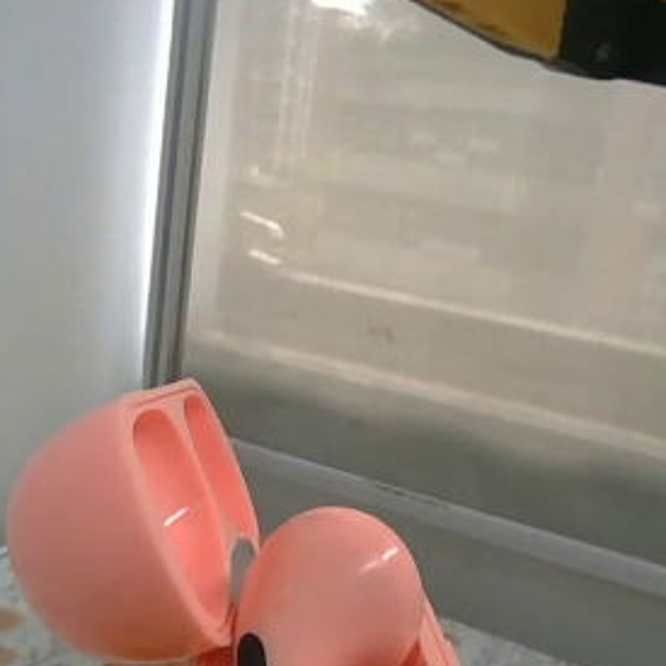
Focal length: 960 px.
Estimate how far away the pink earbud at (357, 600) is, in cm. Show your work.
Physical span ~ 1.5 cm
Edge pixels: (240, 600), (425, 600)
Span in the image = 425 - 240 = 185 px
Distance from the camera = focal length * physical span / span in the image = 960 * 1.5 / 185 = 7.8 cm
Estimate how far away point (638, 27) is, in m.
0.206
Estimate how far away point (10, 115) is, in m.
0.805
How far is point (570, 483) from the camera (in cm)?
89.2
